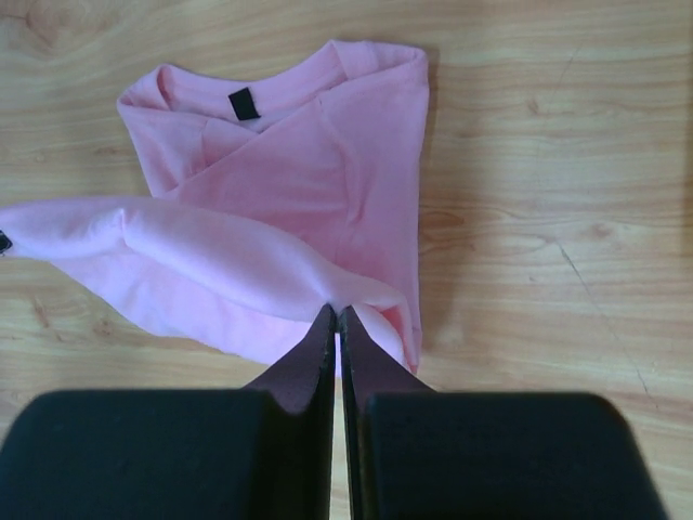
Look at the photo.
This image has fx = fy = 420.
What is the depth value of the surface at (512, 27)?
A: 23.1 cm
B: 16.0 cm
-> A: 23.1 cm
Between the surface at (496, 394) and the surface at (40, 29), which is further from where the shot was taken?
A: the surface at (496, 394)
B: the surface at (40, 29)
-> B: the surface at (40, 29)
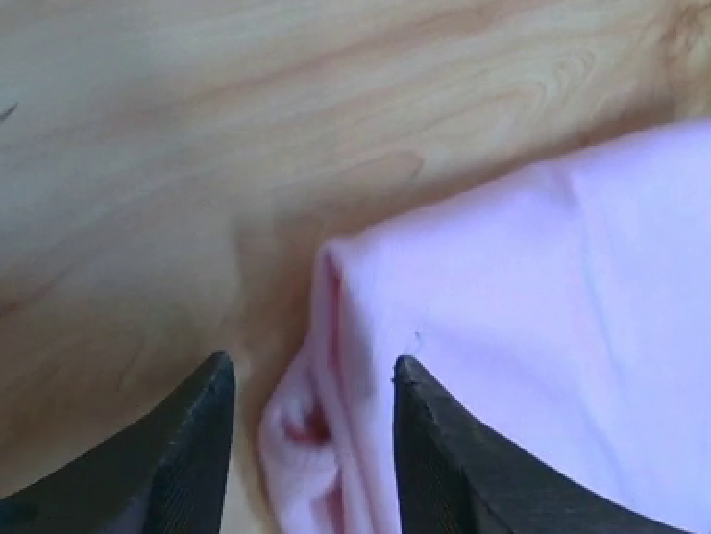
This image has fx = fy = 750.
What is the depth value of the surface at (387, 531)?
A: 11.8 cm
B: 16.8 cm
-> B: 16.8 cm
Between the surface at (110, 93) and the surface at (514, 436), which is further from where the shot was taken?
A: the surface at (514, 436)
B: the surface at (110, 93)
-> A: the surface at (514, 436)
